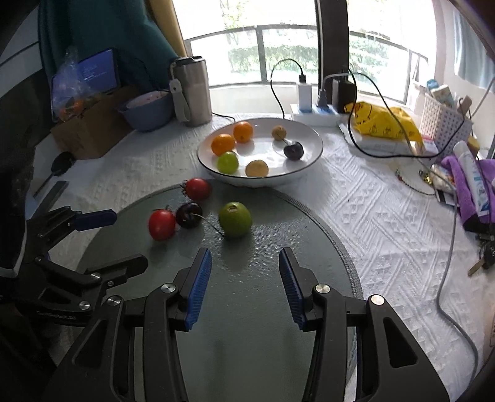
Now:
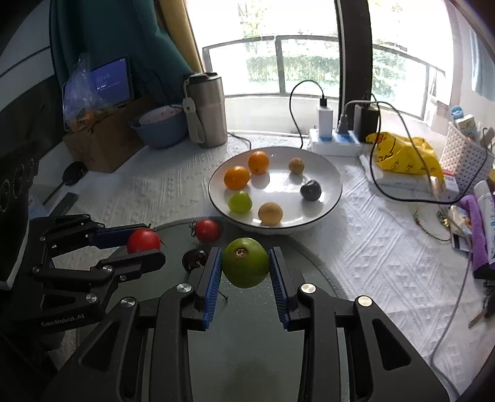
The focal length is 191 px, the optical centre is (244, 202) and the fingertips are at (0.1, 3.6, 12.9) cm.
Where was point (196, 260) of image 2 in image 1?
[189, 212]
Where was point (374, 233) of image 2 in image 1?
[358, 186]
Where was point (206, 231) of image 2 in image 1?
[196, 188]
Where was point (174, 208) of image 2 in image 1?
[164, 178]
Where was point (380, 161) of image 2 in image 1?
[358, 125]
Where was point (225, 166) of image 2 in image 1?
[212, 136]
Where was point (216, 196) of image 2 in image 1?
[204, 160]
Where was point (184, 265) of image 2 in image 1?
[177, 219]
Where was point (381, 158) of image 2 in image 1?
[360, 123]
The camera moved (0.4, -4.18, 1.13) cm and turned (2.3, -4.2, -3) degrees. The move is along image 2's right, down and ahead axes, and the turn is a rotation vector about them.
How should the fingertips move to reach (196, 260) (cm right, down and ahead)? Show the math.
In image 1: (189, 212)
Lens distortion: too large to triangulate
Depth by eye ≈ 17.6 cm
Right of the camera ≈ -4.7 cm
Down from the camera ≈ 5.7 cm
From the fingertips = (right, down, depth) - fingertips = (-4.7, 5.7, 17.6) - (0.1, 3.6, 12.9) = (-4.8, 2.1, 4.7) cm
Between the fingers? no
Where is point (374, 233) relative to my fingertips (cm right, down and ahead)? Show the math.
In image 1: (358, 186)
Lens distortion: too large to triangulate
Depth by eye ≈ 19.0 cm
Right of the camera ≈ 15.6 cm
Down from the camera ≈ 3.8 cm
From the fingertips = (right, down, depth) - fingertips = (15.6, 3.8, 19.0) - (0.1, 3.6, 12.9) = (15.5, 0.2, 6.1) cm
Between the fingers? no
